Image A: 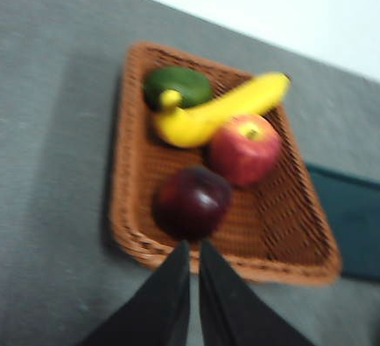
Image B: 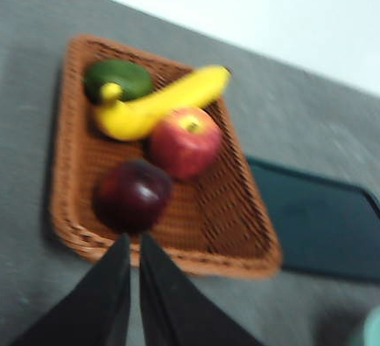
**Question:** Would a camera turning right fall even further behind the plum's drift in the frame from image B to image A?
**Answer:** no

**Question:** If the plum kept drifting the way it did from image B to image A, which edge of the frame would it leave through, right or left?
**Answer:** right

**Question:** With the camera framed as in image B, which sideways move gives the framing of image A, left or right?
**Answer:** left

